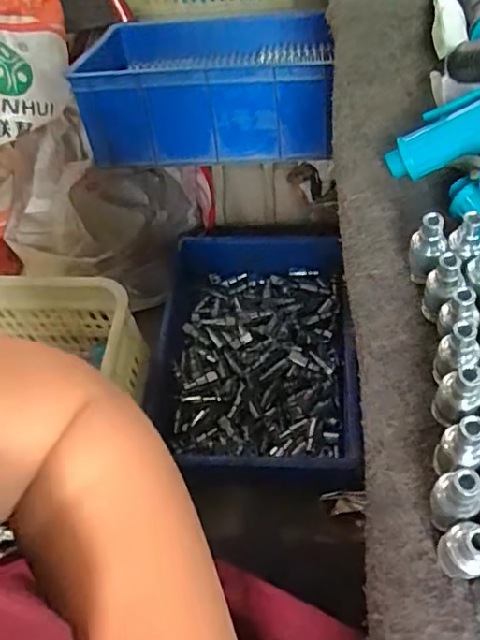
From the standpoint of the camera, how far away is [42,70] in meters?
0.840

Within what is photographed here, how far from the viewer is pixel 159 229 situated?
960mm

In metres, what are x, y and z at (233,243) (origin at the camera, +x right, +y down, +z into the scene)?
(-0.009, -0.129, 0.957)

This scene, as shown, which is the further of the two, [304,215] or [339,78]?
[304,215]

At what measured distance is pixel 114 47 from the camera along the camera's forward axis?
2.990ft

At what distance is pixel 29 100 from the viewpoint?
813 millimetres

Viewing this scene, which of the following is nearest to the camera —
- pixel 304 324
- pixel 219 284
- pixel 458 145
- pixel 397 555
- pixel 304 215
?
pixel 397 555

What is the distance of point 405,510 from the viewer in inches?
11.36

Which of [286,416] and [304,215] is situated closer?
[286,416]

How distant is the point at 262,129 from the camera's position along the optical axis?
80.7 cm

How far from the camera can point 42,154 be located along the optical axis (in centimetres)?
93.4

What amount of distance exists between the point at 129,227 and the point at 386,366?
66.2 centimetres

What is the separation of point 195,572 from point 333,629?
0.208m

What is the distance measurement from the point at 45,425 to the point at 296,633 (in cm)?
25.1

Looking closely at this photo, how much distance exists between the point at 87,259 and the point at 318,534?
0.528 m

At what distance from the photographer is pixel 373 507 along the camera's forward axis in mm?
299

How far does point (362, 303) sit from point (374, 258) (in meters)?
0.036

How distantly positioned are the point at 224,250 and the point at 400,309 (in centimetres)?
63.6

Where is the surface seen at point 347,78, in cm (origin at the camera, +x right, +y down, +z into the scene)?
(9.2, -20.6, 47.2)

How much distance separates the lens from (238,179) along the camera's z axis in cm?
116.2

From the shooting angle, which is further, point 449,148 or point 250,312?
point 250,312

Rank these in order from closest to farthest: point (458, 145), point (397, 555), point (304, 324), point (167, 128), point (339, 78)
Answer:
point (397, 555) < point (458, 145) < point (339, 78) < point (167, 128) < point (304, 324)

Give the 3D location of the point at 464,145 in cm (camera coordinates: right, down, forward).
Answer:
(15.3, -11.9, 37.2)
